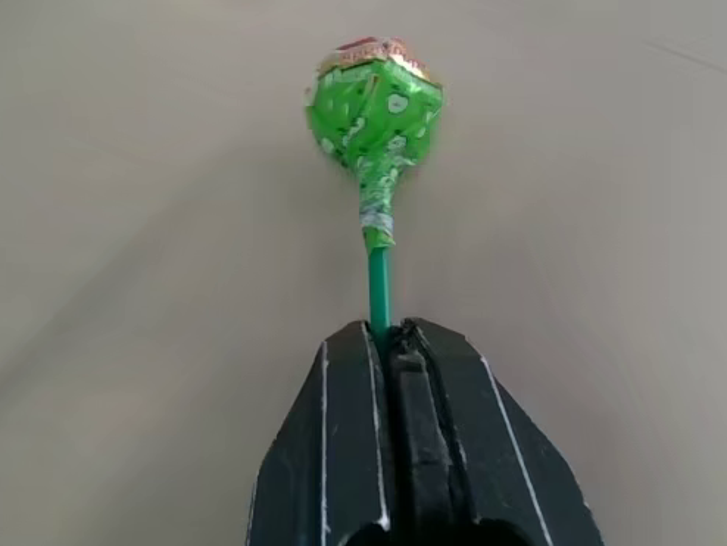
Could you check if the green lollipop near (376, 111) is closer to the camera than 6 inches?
yes
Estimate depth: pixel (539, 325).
4.1 inches
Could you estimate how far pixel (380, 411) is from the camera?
2.6 inches
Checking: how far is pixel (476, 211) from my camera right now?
4.7 inches
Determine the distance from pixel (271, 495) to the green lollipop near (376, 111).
3.0 inches
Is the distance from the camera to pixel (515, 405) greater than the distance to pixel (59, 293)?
no
